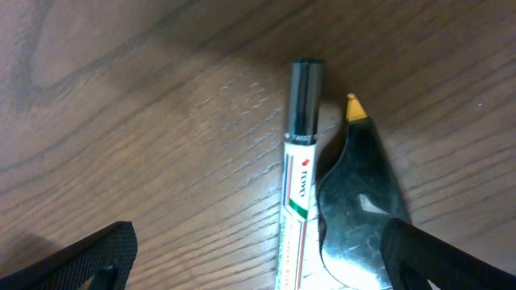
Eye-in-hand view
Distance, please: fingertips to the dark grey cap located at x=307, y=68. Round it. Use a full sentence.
Measured from the fingertips, the dark grey cap is 0.07 m away.

